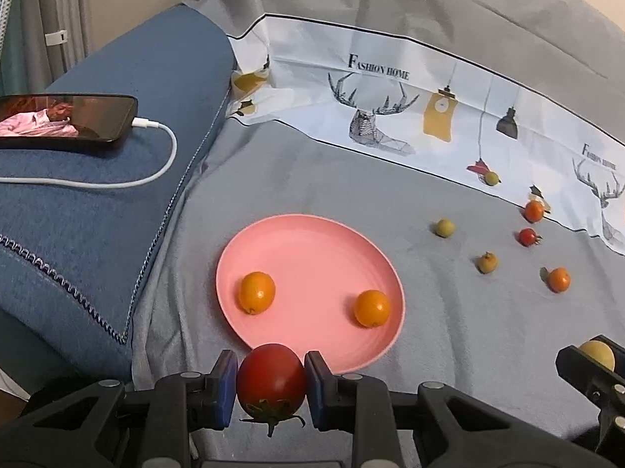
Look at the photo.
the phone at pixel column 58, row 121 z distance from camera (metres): 0.262
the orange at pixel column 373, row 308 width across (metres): 0.039
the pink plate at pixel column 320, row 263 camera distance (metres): 0.421
